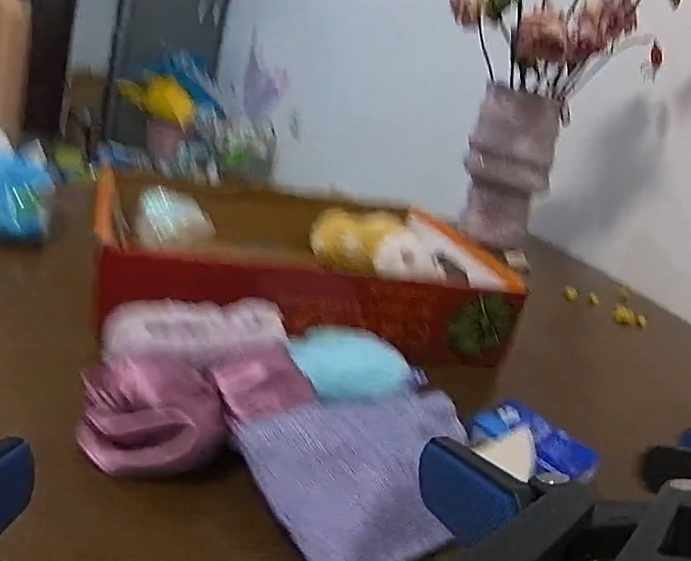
<question>Tell me the distance between point column 158, row 111 and the lilac knit cloth at column 338, row 476.
(a) 84.4 centimeters
(b) 276.5 centimeters
(c) 152.7 centimeters
(d) 46.6 centimeters</question>
<answer>(b)</answer>
<question>If I'm looking through this camera, how far away is point column 675, row 208?
(a) 85.3 centimeters
(b) 42.3 centimeters
(c) 172.1 centimeters</question>
<answer>(a)</answer>
<question>What is the true 3D distance from the pink satin scrunchie at column 143, row 412 to the red cardboard box at column 296, row 300?
(a) 15.9 centimeters
(b) 8.7 centimeters
(c) 4.7 centimeters</question>
<answer>(a)</answer>
<question>Give the 3D distance separating point column 305, row 302 and point column 112, row 495.
(a) 19.4 centimeters
(b) 11.2 centimeters
(c) 6.5 centimeters
(d) 33.6 centimeters</question>
<answer>(a)</answer>
<question>How far into the scene is the red cardboard box at column 296, row 300, counting from the camera?
(a) 27.9 centimeters
(b) 41.2 centimeters</question>
<answer>(b)</answer>
<question>I wonder if the lilac knit cloth at column 338, row 476 is further away from the camera than the folded pink towel at column 194, row 322.
(a) No
(b) Yes</question>
<answer>(a)</answer>
<question>Who is nearer to the camera, the pale blue fluffy ball at column 350, row 365 or the pink satin scrunchie at column 143, row 412?
(a) the pink satin scrunchie
(b) the pale blue fluffy ball</question>
<answer>(a)</answer>
